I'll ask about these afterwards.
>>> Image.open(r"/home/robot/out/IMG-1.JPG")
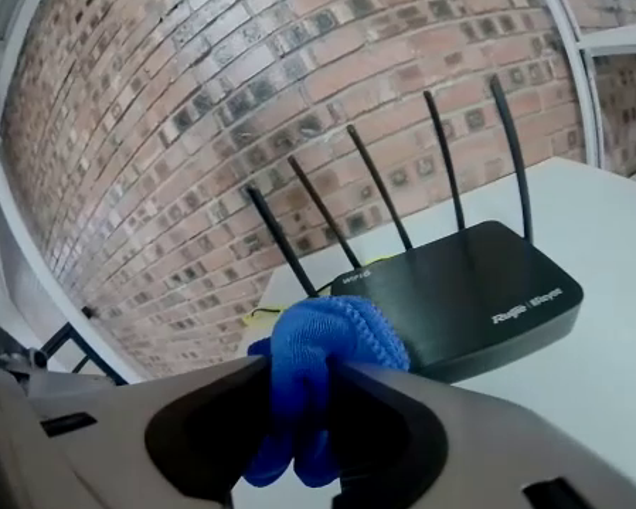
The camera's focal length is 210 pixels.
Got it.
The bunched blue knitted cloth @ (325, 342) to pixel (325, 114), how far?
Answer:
Somewhere around 453 mm.
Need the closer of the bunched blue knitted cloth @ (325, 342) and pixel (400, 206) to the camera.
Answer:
Should be the bunched blue knitted cloth @ (325, 342).
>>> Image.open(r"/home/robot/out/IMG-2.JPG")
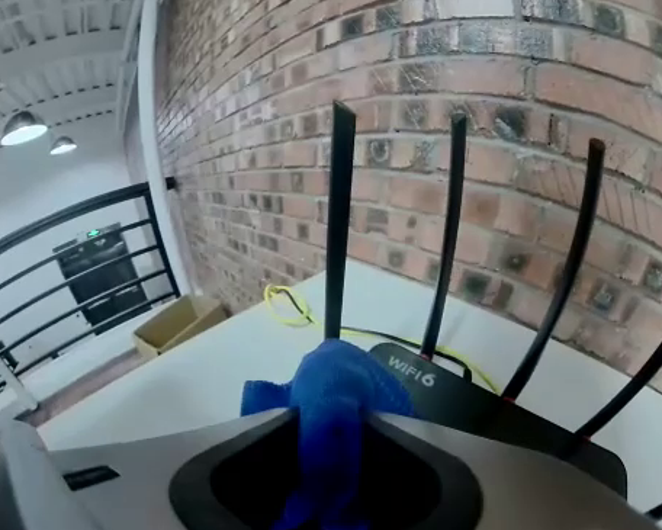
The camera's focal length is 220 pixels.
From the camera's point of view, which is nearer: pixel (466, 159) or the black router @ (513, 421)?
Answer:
the black router @ (513, 421)
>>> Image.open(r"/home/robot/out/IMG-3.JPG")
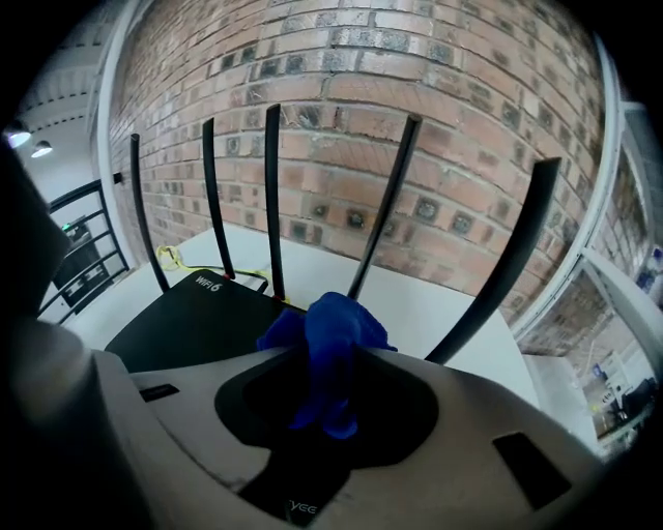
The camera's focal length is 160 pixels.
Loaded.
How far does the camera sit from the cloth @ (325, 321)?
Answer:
103 mm from the camera.
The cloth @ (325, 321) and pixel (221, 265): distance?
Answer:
Looks like 266 mm.
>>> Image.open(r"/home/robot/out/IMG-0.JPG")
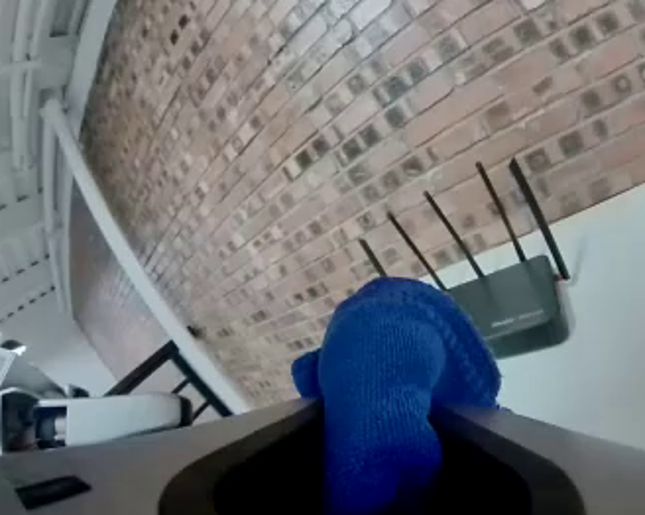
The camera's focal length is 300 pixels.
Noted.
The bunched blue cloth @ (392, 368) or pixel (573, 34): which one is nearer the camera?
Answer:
Pretty sure it's the bunched blue cloth @ (392, 368).
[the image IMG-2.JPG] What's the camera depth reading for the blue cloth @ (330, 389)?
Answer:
It's roughly 91 mm from the lens.
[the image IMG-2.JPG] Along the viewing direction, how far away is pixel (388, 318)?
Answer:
Pixel (388, 318) sits about 296 mm away.
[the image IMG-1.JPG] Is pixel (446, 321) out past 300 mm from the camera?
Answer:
no
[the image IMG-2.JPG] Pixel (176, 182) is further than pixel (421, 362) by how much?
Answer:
Looks like 1089 mm.
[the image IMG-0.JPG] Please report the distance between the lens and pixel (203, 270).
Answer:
It's roughly 1430 mm from the lens.
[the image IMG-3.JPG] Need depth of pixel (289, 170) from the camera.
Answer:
Looks like 298 mm.
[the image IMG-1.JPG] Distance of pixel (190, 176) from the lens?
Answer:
Pixel (190, 176) sits about 492 mm away.
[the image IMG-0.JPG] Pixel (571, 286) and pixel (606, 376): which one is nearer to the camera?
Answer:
Pixel (606, 376) is nearer.
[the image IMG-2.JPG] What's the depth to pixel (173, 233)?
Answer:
Depth: 1174 mm.
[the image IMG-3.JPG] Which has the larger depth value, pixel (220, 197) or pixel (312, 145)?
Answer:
Pixel (220, 197) is further away.
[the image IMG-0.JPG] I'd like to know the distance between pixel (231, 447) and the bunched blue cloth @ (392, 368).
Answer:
About 53 mm, straight-line.
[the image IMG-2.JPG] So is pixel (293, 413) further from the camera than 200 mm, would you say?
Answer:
no
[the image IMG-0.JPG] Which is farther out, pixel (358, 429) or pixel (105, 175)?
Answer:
Pixel (105, 175) is further.
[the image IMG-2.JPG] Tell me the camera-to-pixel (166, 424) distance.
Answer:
Approximately 143 mm.
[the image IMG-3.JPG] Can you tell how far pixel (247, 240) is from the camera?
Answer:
Roughly 355 mm.
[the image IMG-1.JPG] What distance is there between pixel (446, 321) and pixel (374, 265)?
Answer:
I get 139 mm.
